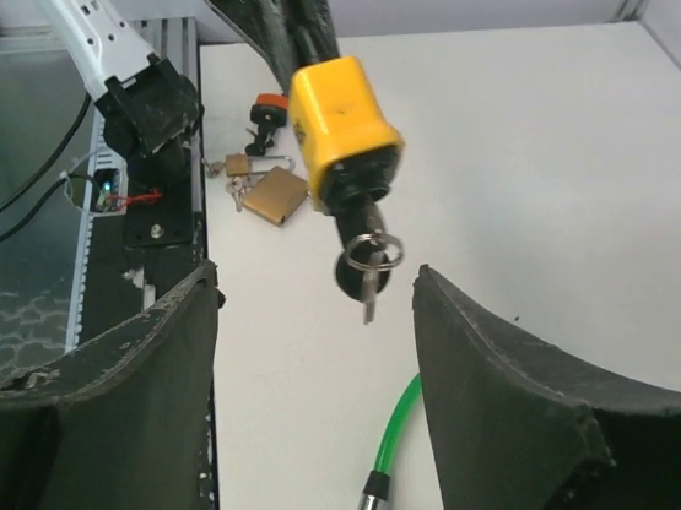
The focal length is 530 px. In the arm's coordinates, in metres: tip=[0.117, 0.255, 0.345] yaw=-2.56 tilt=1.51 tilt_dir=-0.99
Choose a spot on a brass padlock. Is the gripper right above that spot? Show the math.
Brass padlock: at (274, 200)
Going straight down, the gripper lands at: (314, 478)
Error right in the picture ≈ -0.046 m
Error up in the picture ≈ 0.278 m
Picture right, in the arm's axes = (cos(yaw), sin(yaw)) = (cos(-2.56), sin(-2.56)) = (-0.836, -0.549)
Picture up, in the arm's axes = (-sin(yaw), cos(yaw)) = (0.549, -0.836)
Move = error right * picture right + error up * picture up = -0.046 * (-0.836, -0.549) + 0.278 * (0.549, -0.836) = (0.191, -0.207) m
Target = tip + move = (0.117, 0.255) + (0.191, -0.207) = (0.308, 0.048) m
Length of the move = sqrt(0.191^2 + (-0.207)^2) = 0.282 m
Lined up (within 0.02 m)? 0.282 >= 0.02, so no
